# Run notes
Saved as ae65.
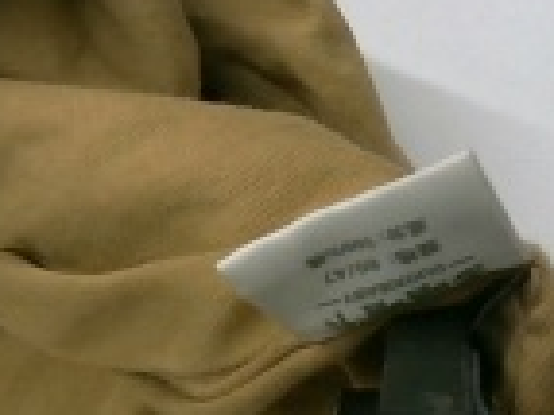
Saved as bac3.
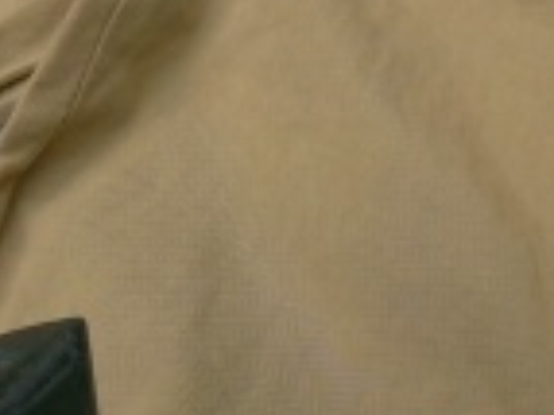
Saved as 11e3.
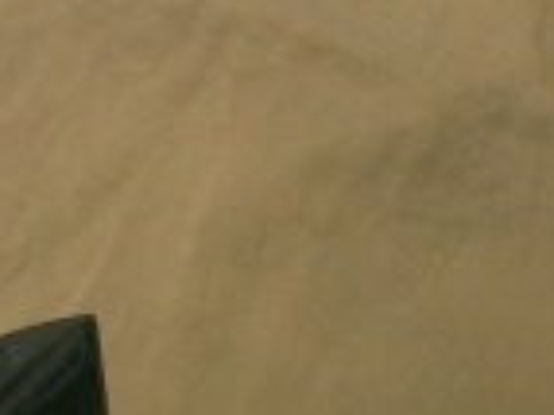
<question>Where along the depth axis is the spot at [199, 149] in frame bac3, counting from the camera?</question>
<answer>It's roughly 20.0 cm from the lens.</answer>
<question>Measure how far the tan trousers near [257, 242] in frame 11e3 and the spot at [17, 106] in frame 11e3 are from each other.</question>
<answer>That's roughly 6.8 cm.</answer>
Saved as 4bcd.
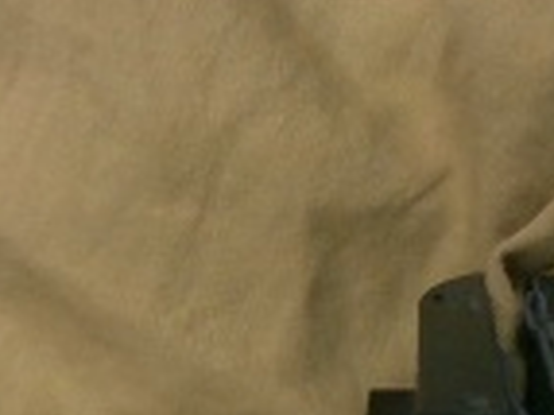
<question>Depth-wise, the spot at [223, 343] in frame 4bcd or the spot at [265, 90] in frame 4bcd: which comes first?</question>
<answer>That would be the spot at [223, 343] in frame 4bcd.</answer>
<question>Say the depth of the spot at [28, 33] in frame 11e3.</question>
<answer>Depth: 20.6 cm.</answer>
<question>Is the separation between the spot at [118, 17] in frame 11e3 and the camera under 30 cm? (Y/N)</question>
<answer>Y</answer>
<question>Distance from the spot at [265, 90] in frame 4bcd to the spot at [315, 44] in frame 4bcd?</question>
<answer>My estimate is 1.2 cm.</answer>
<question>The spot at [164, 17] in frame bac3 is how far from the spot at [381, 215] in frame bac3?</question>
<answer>It comes to 7.6 cm.</answer>
